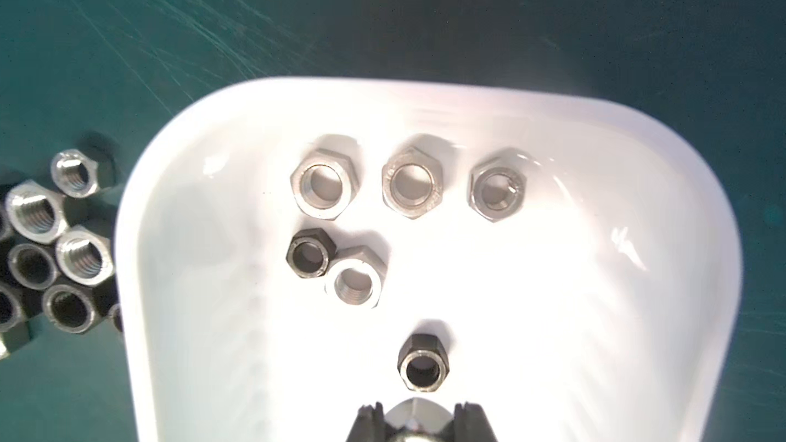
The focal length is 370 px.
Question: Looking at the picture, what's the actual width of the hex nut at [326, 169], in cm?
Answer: about 2.4 cm

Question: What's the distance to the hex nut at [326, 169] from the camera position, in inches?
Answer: about 5.8 in

